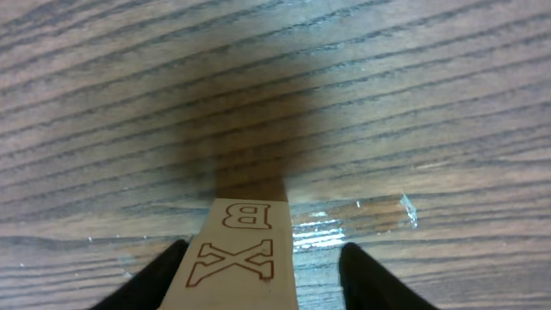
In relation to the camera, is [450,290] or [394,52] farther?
[450,290]

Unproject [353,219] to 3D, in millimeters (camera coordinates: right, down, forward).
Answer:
(34, 28, 119)

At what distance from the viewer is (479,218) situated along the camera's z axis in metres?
0.119

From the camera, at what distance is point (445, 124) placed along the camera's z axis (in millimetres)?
108

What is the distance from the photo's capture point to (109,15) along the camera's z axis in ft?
0.318

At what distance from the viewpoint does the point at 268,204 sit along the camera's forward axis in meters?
0.113

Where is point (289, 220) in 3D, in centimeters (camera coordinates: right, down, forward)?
(0.6, 2.3, 9.9)

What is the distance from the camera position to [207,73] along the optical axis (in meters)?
0.102

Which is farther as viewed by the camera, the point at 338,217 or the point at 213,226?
the point at 338,217

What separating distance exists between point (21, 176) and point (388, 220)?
0.503 ft

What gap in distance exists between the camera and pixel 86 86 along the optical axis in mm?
103

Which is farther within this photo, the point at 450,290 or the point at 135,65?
the point at 450,290

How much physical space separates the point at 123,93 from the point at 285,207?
76 millimetres

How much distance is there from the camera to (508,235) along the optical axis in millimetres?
122

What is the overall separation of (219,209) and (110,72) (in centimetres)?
6.5

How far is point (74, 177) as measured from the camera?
0.113 m

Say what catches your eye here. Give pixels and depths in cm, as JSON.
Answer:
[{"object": "table", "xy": [388, 103], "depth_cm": 10.6}, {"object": "tower", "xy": [244, 245], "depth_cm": 8.1}]
